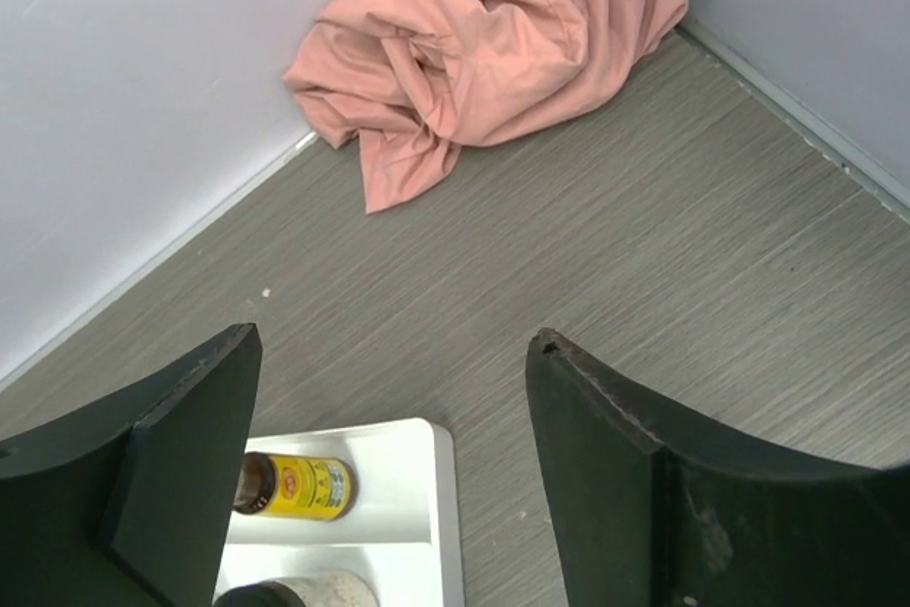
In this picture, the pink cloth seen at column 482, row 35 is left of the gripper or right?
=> Right, I think.
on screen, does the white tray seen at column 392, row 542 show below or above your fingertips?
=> In the photo, the white tray seen at column 392, row 542 is below the fingertips.
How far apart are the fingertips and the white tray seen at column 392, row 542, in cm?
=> It's 33.3cm.
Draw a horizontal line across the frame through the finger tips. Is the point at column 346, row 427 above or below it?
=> In the frame, the point at column 346, row 427 is below the finger tips.
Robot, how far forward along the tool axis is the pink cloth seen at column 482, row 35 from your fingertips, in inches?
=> Roughly 12.5in.
